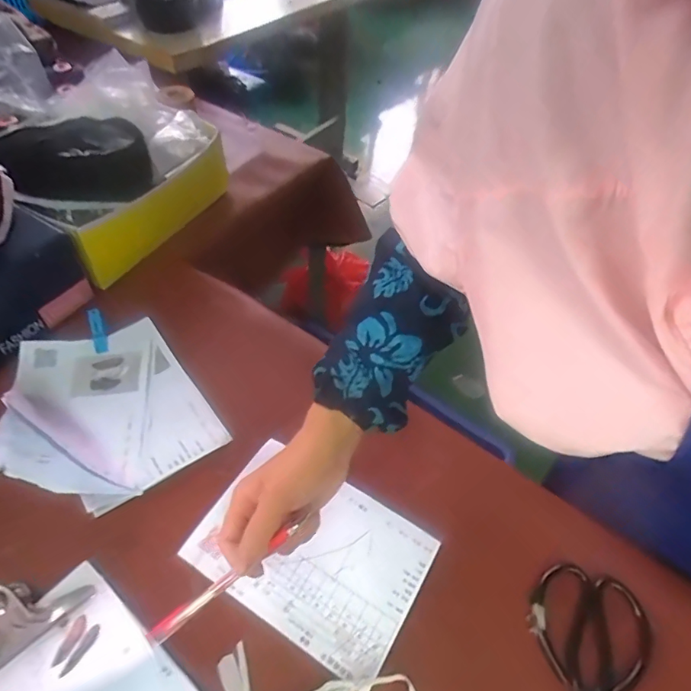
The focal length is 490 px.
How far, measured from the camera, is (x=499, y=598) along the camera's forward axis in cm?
49.0

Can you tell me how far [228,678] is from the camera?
41.4cm

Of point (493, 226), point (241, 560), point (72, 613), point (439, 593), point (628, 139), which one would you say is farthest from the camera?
point (439, 593)

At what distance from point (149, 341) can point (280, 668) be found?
390mm

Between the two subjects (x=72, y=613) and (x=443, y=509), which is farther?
(x=443, y=509)

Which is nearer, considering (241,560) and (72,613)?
(241,560)

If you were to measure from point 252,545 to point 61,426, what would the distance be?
28.5 centimetres

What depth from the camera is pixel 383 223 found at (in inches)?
85.31

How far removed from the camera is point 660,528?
1.527ft

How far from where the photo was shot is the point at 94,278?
2.227 ft

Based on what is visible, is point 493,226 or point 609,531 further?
point 609,531

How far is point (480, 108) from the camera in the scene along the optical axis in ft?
0.868

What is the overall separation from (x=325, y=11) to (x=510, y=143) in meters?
2.323

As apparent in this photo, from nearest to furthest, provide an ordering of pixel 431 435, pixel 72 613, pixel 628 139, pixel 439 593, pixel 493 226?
pixel 628 139
pixel 493 226
pixel 72 613
pixel 439 593
pixel 431 435

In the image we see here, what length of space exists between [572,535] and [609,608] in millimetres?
74

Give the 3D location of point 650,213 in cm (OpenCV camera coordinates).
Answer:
(12.5, -5.4, 20.3)

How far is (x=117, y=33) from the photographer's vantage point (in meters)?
1.300

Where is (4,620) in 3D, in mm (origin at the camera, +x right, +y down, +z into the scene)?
(-288, 232, 418)

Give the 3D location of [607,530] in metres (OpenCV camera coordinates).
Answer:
(0.275, 0.194, 0.519)

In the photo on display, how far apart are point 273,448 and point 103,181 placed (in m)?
0.456

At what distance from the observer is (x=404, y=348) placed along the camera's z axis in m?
0.428

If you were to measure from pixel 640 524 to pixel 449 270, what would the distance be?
1.162ft

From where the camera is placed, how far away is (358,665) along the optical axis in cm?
42.2
